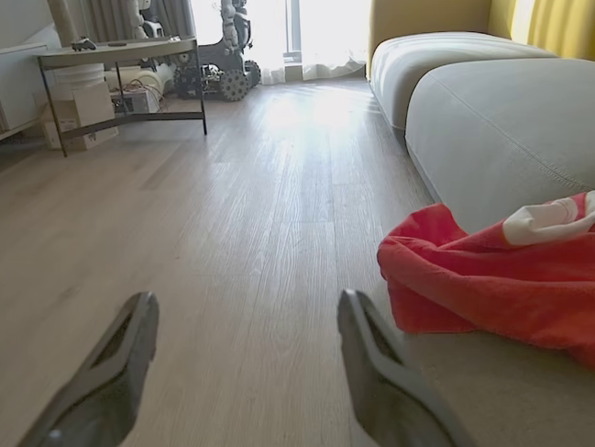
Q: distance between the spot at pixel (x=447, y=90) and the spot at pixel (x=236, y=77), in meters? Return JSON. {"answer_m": 2.34}
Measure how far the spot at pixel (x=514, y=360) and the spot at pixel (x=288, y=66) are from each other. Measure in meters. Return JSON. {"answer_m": 3.92}
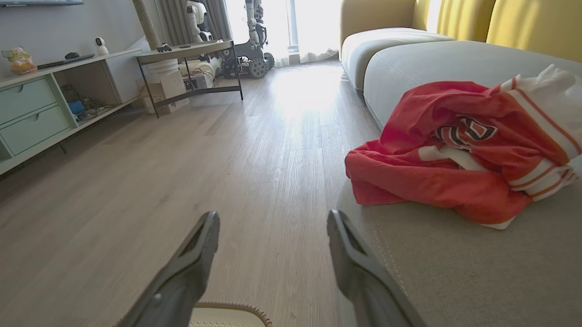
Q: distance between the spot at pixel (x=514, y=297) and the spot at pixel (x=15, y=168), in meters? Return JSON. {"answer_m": 2.38}
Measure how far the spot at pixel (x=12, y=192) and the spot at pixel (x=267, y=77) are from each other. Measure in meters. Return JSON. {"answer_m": 2.57}
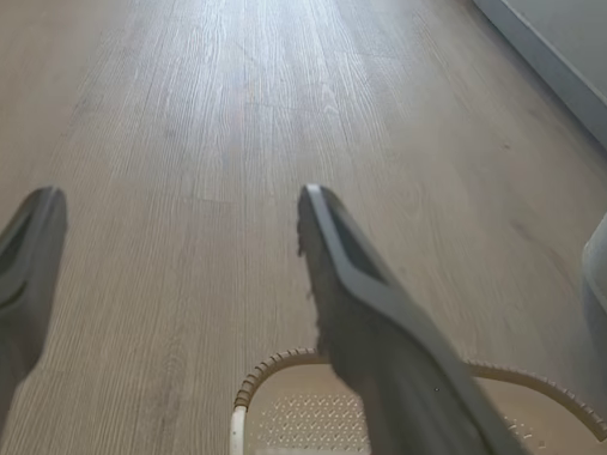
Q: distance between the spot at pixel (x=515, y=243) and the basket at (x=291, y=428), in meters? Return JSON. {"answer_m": 0.54}
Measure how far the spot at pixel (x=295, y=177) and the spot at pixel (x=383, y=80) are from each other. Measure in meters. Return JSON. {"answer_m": 0.45}
